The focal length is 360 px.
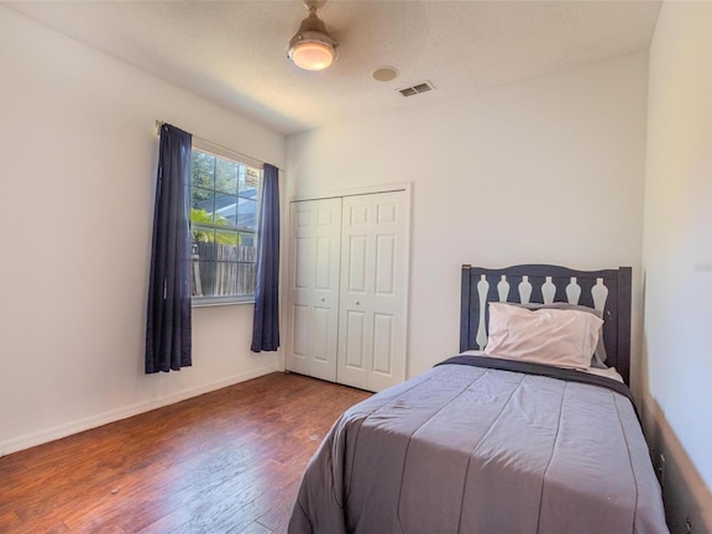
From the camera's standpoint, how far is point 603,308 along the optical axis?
8.03 feet

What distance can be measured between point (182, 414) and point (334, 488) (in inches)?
77.2

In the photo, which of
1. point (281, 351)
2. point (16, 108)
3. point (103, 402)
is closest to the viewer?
point (16, 108)

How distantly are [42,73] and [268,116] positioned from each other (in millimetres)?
1778

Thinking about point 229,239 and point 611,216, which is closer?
point 611,216

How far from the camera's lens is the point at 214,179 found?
11.0 ft

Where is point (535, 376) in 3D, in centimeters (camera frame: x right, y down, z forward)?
(97, 59, 198)

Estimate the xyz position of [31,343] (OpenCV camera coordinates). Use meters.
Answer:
(-2.04, 0.48, 2.18)

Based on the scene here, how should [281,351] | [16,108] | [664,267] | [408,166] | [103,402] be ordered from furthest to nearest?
[281,351] → [408,166] → [103,402] → [16,108] → [664,267]

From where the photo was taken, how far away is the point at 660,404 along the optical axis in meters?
1.75

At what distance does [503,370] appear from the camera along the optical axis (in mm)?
2070

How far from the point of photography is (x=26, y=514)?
1.56m

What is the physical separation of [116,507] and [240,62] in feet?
9.22

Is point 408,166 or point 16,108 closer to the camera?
point 16,108

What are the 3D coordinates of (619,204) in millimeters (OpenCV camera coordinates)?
(1762, -418, 2479)

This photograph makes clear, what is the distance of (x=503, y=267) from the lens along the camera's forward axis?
283 centimetres

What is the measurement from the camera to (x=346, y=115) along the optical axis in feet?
11.6

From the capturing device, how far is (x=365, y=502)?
125 cm

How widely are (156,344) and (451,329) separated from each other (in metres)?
2.38

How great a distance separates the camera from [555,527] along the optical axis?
950 mm

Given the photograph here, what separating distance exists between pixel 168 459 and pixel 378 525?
1504 millimetres

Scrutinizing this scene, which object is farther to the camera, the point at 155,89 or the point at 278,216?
the point at 278,216

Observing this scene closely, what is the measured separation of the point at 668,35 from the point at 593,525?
2276 mm
